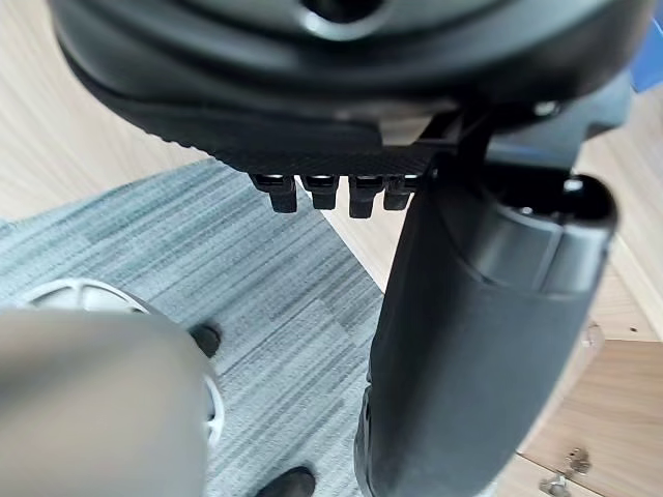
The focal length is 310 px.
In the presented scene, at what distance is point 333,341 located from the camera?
63.9 centimetres

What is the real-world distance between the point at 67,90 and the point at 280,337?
1.517ft

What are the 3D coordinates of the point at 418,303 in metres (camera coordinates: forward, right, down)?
(0.062, 0.014, 0.008)

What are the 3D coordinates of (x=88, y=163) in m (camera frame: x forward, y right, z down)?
(0.429, -0.355, -0.140)

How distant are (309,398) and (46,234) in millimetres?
539

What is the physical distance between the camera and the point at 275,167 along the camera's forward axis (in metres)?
0.084

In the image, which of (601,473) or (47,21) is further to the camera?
(601,473)

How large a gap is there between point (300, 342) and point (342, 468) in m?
0.256

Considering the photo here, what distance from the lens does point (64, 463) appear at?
0.112 m

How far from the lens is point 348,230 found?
65.2 cm

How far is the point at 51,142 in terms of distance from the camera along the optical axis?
0.360 meters

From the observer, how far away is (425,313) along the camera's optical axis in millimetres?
60

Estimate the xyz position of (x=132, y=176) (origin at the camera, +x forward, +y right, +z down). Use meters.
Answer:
(0.510, -0.350, -0.144)

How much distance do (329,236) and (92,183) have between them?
409mm

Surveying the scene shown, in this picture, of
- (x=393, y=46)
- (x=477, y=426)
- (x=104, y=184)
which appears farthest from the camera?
(x=104, y=184)

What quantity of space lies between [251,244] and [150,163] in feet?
0.695

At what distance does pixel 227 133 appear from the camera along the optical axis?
0.058 metres

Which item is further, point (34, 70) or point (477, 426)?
point (34, 70)

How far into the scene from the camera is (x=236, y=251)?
608 millimetres

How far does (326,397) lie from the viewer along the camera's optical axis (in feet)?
2.026

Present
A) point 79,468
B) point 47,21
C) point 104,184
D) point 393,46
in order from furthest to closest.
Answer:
point 104,184
point 47,21
point 79,468
point 393,46

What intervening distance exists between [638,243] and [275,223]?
1.804ft

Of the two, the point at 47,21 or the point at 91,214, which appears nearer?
the point at 47,21
